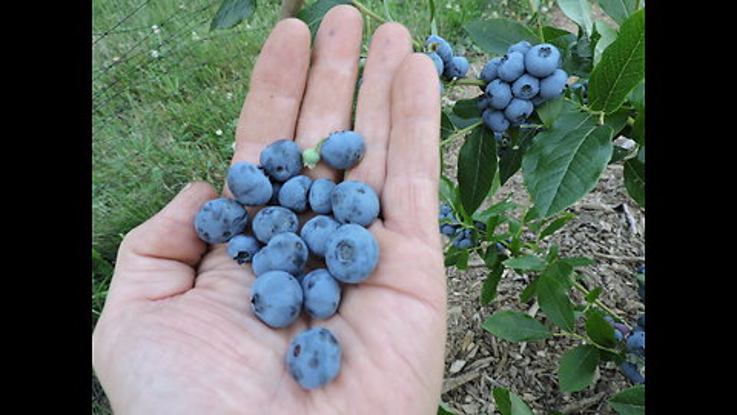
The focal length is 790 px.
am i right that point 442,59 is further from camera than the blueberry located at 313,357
Yes.
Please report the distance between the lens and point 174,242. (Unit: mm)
249 mm.
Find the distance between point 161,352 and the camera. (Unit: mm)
218 mm.
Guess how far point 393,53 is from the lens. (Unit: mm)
269 mm.
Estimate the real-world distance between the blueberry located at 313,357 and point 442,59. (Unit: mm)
106 mm.
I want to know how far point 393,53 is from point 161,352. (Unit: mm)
124 mm.
